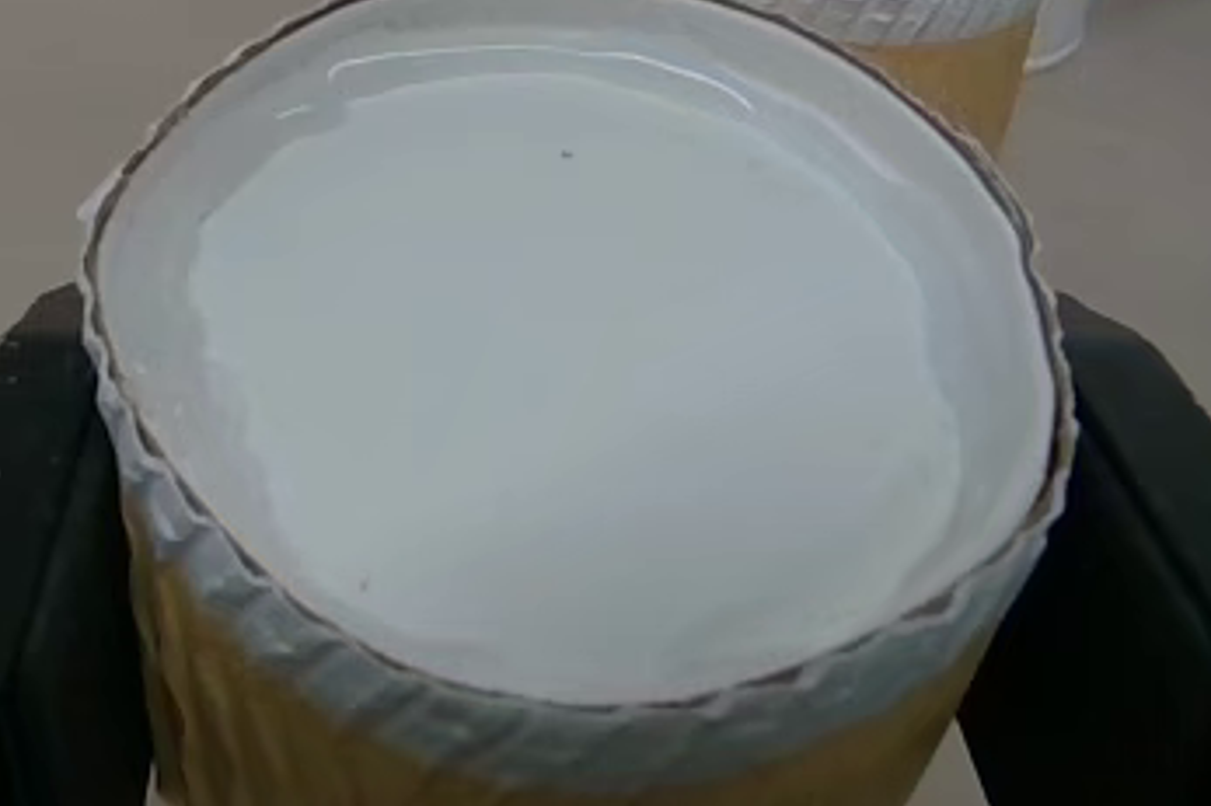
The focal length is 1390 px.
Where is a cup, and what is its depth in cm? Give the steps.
Location: (570, 525)
Edge pixels: (123, 498), (1062, 498)
Size in pixels = 1062 − 123 = 939 px
Actual size ≈ 4.6 cm
Depth = focal length × actual size / size in pixels = 1390 × 4.6 / 939 = 6.8 cm
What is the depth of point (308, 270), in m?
0.078
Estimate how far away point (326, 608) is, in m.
0.061
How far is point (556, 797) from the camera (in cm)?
5.9
